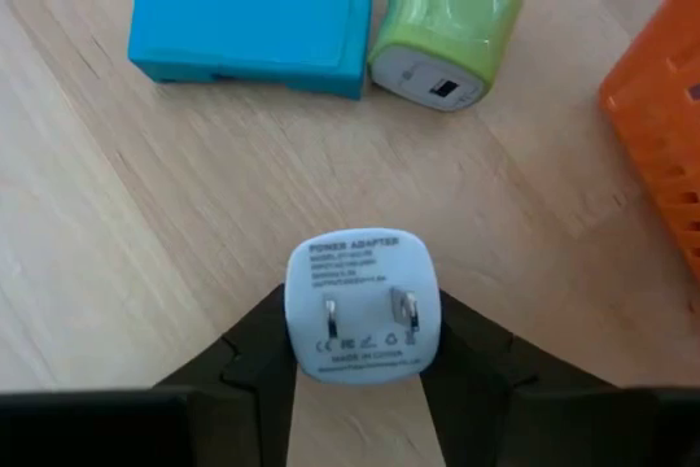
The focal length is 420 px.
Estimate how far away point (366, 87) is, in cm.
12.0
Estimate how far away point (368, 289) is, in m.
0.08
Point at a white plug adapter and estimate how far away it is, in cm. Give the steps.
Position in the image: (363, 291)
Edge pixels: (356, 230), (369, 383)
Apparent span = √((369 - 356)² + (383 - 230)²) = 154 px
Real span ≈ 3.0 cm
Distance = focal length × real span / apparent span = 420 × 3.0 / 154 = 8.2 cm
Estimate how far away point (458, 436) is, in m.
0.08
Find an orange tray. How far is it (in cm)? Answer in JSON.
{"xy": [668, 88], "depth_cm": 8.6}
